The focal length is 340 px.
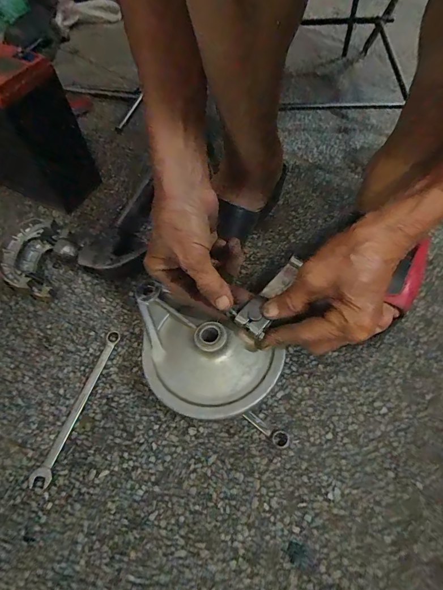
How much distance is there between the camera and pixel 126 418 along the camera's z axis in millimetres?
326

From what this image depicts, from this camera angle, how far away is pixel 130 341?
366 millimetres

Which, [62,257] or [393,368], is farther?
[62,257]

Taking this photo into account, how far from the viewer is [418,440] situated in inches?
12.02

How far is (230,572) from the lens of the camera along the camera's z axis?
264 millimetres

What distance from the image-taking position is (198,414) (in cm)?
28.5

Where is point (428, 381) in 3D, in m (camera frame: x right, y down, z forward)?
(0.204, 0.086, 0.330)

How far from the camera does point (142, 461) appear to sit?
308mm

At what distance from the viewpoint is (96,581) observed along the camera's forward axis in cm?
26.4

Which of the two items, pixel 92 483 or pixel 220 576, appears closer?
pixel 220 576

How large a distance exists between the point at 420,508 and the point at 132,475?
0.25m

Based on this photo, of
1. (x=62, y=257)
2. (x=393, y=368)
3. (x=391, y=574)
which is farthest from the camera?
(x=62, y=257)

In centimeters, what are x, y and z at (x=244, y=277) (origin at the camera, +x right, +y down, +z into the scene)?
(2.7, -2.1, 40.1)

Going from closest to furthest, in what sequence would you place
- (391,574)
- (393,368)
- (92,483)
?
(391,574)
(92,483)
(393,368)

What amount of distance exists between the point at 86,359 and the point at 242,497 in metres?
0.21

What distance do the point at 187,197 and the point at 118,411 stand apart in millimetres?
217

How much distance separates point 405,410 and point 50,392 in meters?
0.35

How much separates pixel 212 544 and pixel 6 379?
26.0 cm

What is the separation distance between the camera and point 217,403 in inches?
11.26

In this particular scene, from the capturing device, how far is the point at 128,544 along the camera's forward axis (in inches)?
10.88

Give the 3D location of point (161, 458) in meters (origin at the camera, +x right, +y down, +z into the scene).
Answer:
(-0.056, 0.151, 0.308)

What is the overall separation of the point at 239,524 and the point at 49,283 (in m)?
0.34

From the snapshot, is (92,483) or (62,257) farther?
(62,257)
